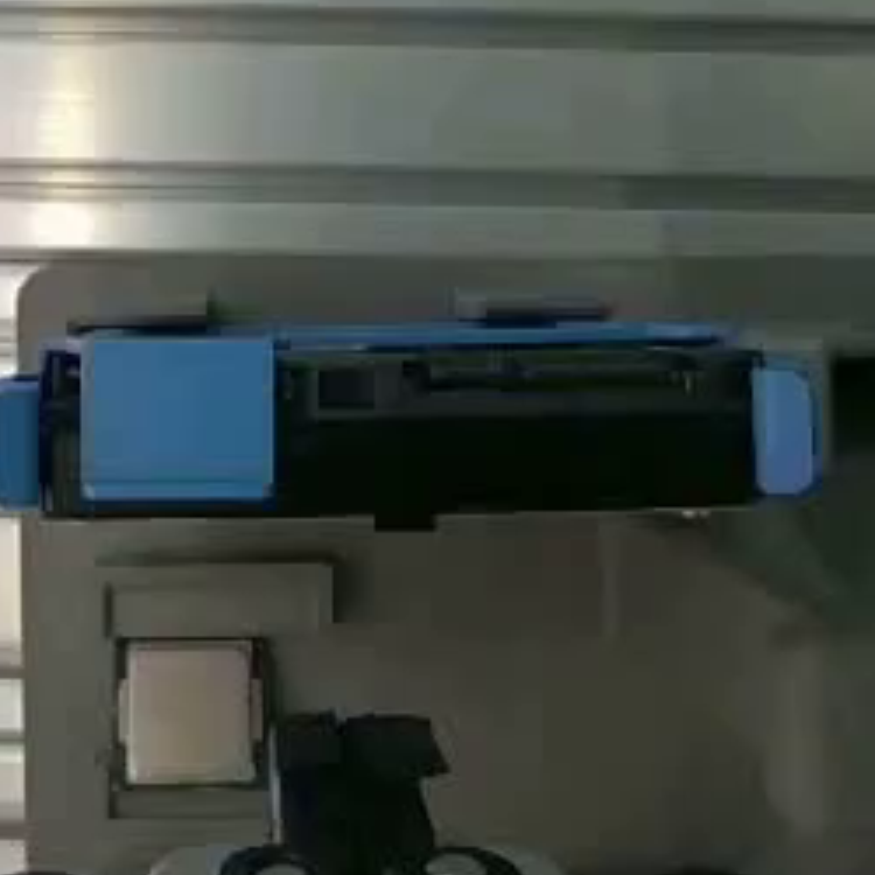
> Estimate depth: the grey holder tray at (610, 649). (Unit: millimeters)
337 millimeters
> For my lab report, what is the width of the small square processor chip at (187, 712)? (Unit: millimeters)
36 millimeters
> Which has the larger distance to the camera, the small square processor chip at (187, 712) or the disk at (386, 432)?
the small square processor chip
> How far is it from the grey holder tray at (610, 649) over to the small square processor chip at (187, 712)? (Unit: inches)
4 inches
